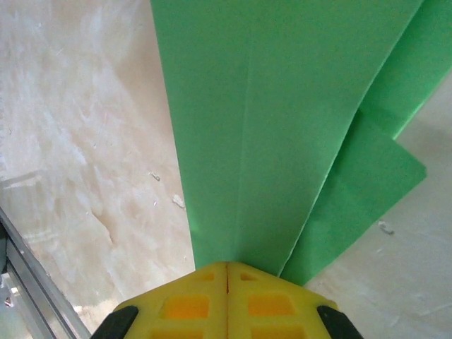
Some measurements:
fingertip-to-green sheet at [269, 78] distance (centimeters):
6.5
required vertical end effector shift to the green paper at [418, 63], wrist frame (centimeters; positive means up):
6.8
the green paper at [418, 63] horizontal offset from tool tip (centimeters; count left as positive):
-3.9
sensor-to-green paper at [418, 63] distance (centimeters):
5.7
